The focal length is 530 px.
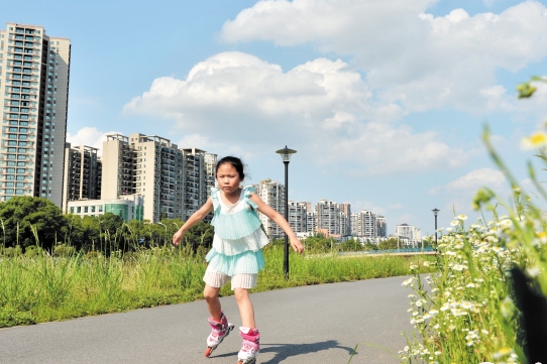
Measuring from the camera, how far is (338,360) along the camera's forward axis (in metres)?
5.10

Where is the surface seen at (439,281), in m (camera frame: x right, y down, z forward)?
(1.40, 0.84, 4.50)

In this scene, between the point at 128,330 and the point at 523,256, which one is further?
the point at 128,330

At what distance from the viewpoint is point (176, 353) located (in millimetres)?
5383

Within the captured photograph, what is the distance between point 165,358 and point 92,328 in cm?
214

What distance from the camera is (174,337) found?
624cm

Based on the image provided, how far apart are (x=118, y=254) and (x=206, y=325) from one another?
4144 millimetres

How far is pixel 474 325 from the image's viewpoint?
3.27 m

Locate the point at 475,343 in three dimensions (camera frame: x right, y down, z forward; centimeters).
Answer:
(109, 87, 289)

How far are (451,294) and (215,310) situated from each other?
239 centimetres

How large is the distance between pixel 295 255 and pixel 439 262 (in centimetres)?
1314

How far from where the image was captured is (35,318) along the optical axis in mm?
7304

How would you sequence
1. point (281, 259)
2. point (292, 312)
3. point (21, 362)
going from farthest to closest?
point (281, 259)
point (292, 312)
point (21, 362)

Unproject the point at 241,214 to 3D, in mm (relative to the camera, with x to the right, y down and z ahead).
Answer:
(-304, 310, 5136)

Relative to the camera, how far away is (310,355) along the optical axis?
534cm

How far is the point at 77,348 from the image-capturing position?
223 inches

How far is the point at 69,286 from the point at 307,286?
6.72 meters

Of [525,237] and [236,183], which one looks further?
[236,183]

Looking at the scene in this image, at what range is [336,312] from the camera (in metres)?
8.55

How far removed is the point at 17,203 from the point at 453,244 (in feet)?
224

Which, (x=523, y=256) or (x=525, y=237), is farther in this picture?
(x=523, y=256)

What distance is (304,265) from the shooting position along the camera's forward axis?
1666cm

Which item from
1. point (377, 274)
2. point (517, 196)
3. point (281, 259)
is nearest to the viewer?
point (517, 196)
